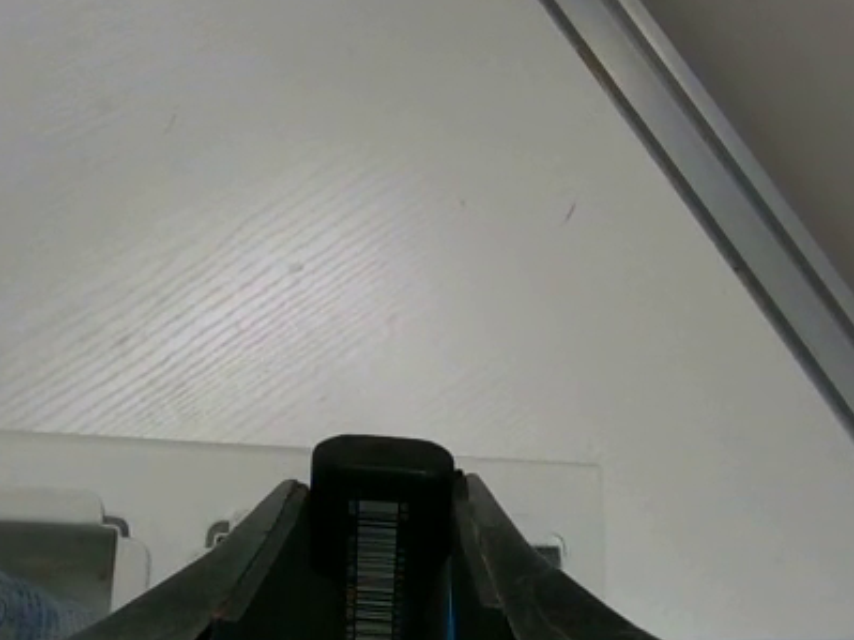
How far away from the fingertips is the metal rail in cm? 29.6 centimeters.
